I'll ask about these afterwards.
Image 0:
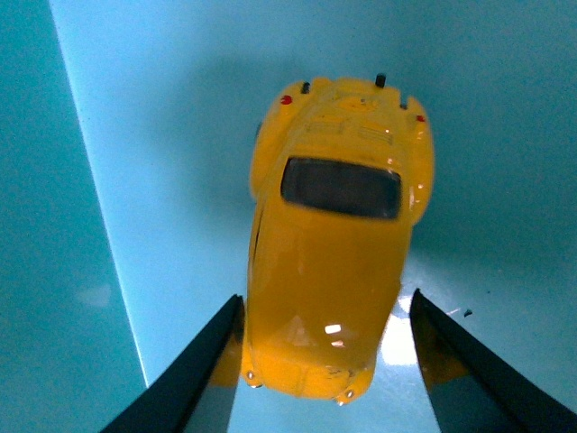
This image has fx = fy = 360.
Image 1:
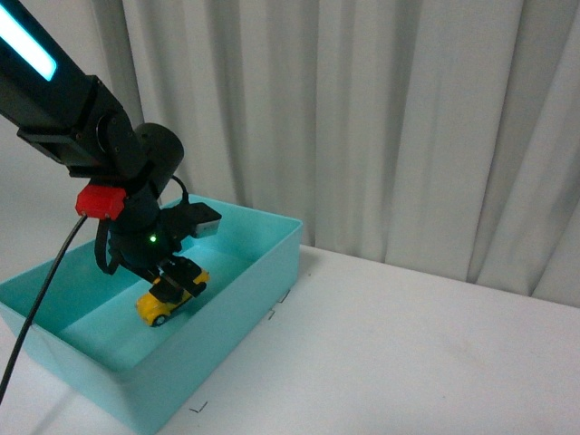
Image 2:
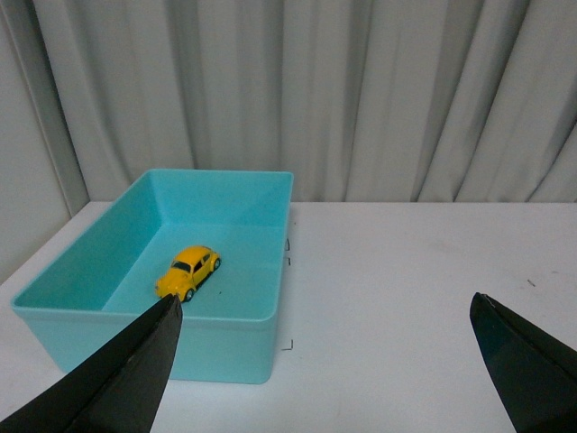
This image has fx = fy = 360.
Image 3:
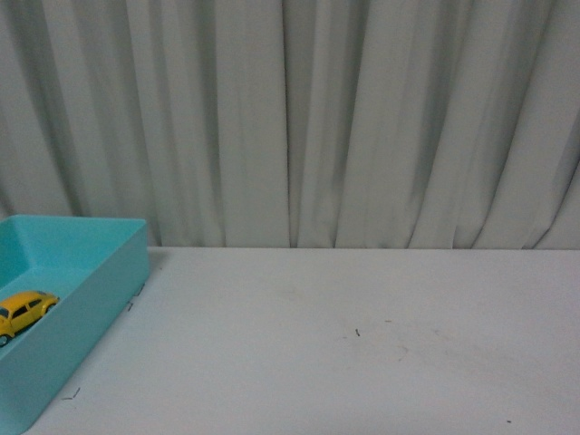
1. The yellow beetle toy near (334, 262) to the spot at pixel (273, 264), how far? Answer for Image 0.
approximately 1.4 centimetres
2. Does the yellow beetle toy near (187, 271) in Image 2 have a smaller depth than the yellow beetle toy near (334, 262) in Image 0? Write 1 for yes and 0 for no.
0
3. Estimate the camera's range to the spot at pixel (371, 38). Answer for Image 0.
approximately 11.3 centimetres
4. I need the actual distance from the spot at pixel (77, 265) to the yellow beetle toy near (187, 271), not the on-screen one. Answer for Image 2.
approximately 11.9 centimetres
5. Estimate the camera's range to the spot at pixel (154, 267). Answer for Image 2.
approximately 51.6 centimetres
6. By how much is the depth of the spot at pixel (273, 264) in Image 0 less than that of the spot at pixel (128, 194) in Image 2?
43.1 centimetres
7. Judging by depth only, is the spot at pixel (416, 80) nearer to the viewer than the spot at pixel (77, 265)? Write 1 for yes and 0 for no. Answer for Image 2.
0
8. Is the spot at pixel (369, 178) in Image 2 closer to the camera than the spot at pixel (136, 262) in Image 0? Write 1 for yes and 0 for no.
0
